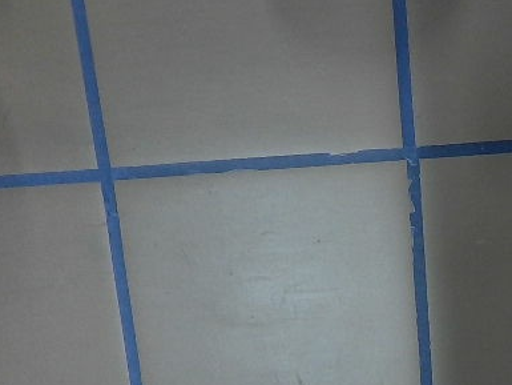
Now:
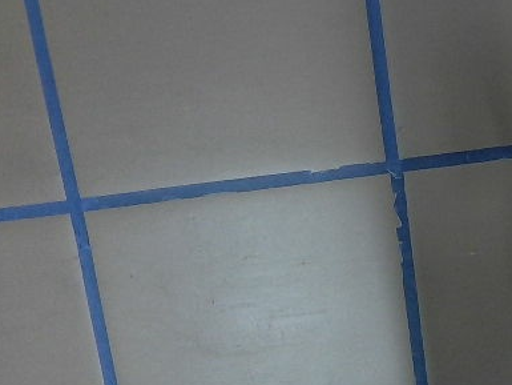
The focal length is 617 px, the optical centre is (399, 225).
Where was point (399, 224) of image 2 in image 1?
[412, 209]
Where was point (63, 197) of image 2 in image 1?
[95, 166]
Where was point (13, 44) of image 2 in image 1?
[55, 18]
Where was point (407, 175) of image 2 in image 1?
[423, 162]
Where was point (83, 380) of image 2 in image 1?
[105, 340]
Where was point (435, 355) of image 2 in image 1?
[440, 337]
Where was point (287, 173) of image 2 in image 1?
[308, 155]
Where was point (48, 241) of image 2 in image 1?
[79, 207]
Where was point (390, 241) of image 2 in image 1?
[403, 225]
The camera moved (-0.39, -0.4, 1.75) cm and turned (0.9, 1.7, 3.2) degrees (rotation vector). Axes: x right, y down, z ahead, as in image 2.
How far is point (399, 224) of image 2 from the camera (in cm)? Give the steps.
Same point in image 1: (412, 209)
Lens distortion: small
With the camera's turn undone = (412, 209) rotated by (-0.9, -1.7, -3.2) degrees = (393, 219)
Shift in x = 393 − 399 = -6 px, too small to triangulate
Depth by eye ≈ 46.9 cm
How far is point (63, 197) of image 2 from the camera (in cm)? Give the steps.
Same point in image 1: (95, 166)
Lens distortion: small
With the camera's turn undone = (95, 166) rotated by (-0.9, -1.7, -3.2) degrees = (70, 193)
Shift in x = 70 − 63 = 7 px, too small to triangulate
Depth by eye ≈ 45.7 cm
